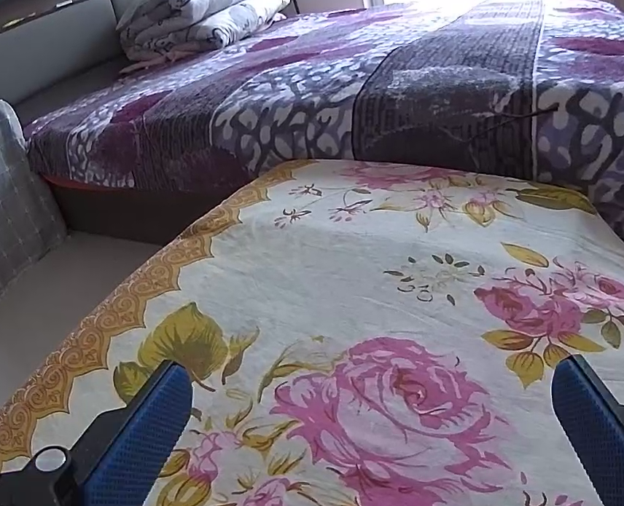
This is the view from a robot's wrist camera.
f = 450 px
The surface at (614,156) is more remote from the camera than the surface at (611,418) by 38.9 cm.
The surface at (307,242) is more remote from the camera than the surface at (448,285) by 10.1 cm.
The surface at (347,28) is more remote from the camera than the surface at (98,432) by 123.7 cm.
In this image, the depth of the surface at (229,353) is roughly 38.6 cm.
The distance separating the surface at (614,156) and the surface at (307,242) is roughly 39.8 cm.
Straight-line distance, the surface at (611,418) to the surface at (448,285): 31.6 cm.
